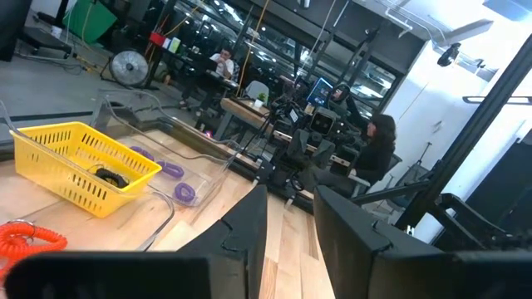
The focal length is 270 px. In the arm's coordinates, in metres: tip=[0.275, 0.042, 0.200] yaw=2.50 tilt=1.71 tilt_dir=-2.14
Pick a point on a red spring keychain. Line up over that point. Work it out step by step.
Red spring keychain: at (19, 231)
Spot straight below the gripper: below the picture
Offset right in the picture ≈ -0.185 m
Offset up in the picture ≈ 0.129 m
Picture right, in the arm's axes = (cos(yaw), sin(yaw)) = (cos(2.50), sin(2.50)) = (-0.801, 0.598)
Picture up, in the arm's axes = (-sin(yaw), cos(yaw)) = (-0.598, -0.801)
Move = offset right × picture right + offset up × picture up = -0.185 × (-0.801, 0.598) + 0.129 × (-0.598, -0.801) = (0.071, -0.214) m
Target = tip + move = (0.275, 0.042) + (0.071, -0.214) = (0.346, -0.172) m
Distance to move = √(0.071² + (-0.214)²) = 0.225 m
Lined up before the move (within 0.02 m)? 0.225 ≥ 0.02, so no
